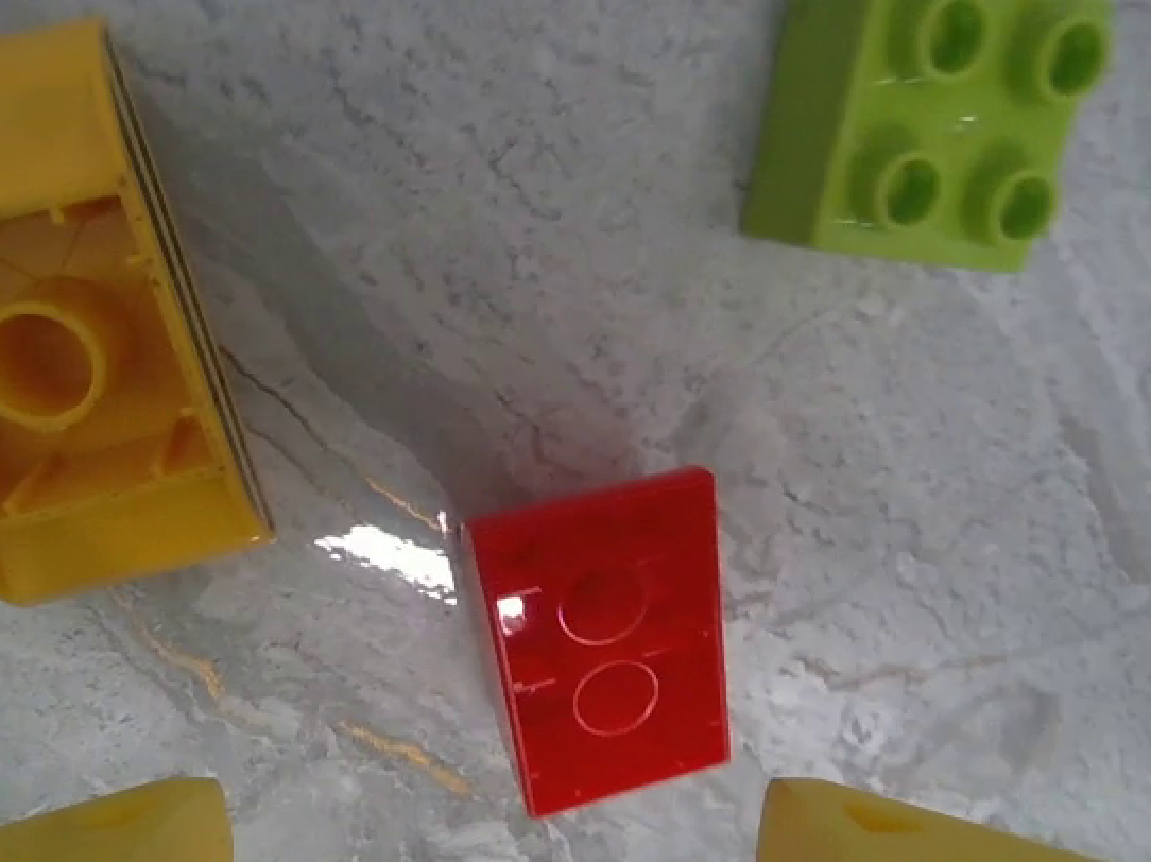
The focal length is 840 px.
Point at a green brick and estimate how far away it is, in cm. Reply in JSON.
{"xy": [918, 117], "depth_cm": 9.7}
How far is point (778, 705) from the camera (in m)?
0.154
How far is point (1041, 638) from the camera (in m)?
0.162
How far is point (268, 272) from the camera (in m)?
0.107
